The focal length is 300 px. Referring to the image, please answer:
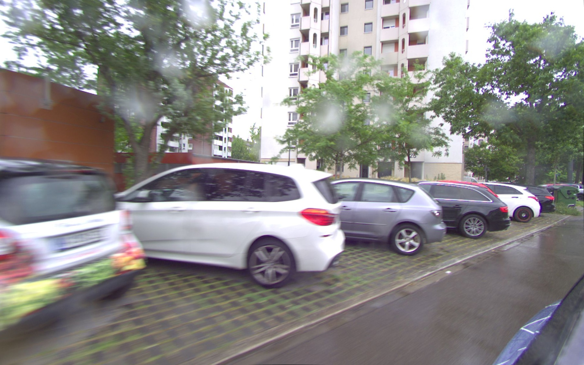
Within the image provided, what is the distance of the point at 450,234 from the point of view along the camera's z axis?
26.9 ft

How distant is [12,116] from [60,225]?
7891 millimetres

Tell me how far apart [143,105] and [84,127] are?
212cm

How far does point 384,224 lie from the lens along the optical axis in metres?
6.09

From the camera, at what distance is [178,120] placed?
9.23m

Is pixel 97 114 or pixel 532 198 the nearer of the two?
pixel 97 114

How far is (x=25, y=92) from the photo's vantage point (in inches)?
326

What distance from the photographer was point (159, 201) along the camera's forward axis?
14.6 feet

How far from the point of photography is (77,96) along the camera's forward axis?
378 inches

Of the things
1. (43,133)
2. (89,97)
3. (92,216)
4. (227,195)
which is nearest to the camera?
(92,216)

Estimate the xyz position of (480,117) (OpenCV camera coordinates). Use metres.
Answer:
(9.95, -3.06, 15.61)

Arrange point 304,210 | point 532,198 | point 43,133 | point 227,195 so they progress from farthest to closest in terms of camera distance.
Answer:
point 532,198 > point 43,133 > point 227,195 > point 304,210

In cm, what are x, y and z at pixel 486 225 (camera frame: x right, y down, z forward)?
(529, 120, 803)

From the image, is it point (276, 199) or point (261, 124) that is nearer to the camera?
point (276, 199)

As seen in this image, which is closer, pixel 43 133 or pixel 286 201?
pixel 286 201

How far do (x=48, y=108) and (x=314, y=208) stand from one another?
914 centimetres

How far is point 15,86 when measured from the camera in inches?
318

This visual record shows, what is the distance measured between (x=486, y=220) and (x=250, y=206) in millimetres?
7080

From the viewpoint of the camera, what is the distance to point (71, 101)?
9.45 metres

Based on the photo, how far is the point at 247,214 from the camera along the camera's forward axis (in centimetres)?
409

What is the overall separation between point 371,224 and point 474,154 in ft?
115

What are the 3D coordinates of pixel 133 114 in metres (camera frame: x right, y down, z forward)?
(-5.56, -2.24, 10.88)

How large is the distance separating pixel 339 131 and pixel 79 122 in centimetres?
972
